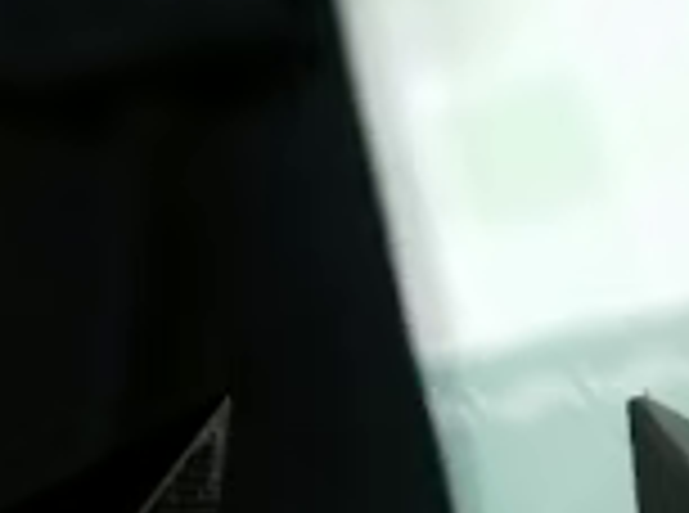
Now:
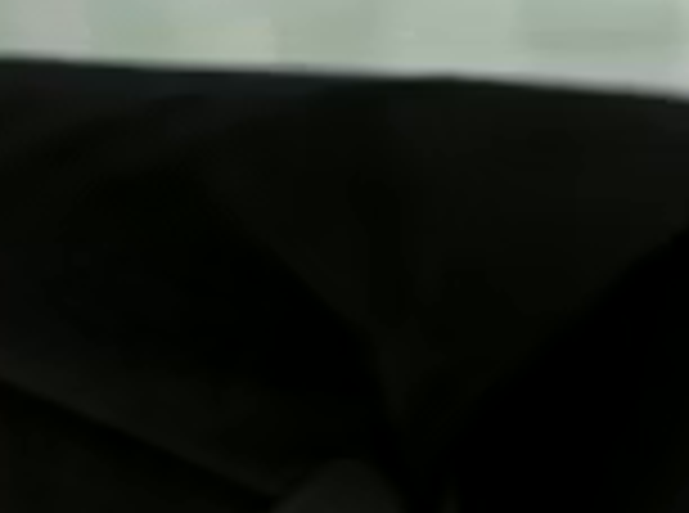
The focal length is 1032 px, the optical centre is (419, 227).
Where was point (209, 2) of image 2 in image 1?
out of view
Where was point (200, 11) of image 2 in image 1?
out of view
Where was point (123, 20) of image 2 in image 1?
out of view
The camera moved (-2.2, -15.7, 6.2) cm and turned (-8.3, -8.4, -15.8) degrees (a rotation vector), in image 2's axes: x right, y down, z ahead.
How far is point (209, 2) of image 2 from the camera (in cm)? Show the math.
In image 1: out of view, so can't triangulate
Depth ≈ 31.1 cm
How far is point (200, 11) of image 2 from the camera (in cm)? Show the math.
In image 1: out of view, so can't triangulate
Depth ≈ 31.3 cm
